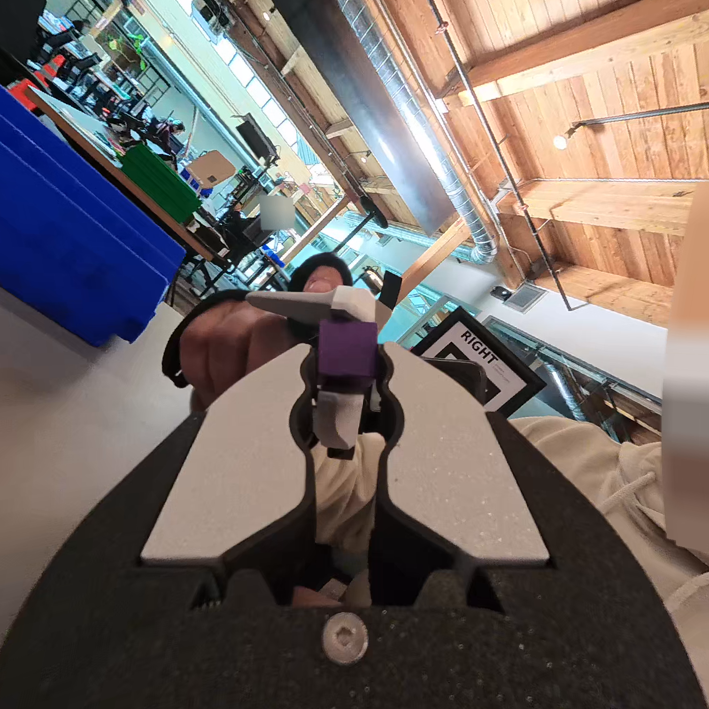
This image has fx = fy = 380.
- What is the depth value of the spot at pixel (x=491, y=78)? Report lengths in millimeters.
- 3206 mm
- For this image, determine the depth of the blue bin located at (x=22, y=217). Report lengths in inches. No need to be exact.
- 12 in
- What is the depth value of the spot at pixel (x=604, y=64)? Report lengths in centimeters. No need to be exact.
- 239 cm
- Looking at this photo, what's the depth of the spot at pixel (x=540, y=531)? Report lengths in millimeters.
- 65 mm
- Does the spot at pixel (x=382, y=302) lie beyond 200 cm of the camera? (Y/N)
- Y
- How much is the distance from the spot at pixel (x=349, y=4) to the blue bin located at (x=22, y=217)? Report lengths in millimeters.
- 3826 mm
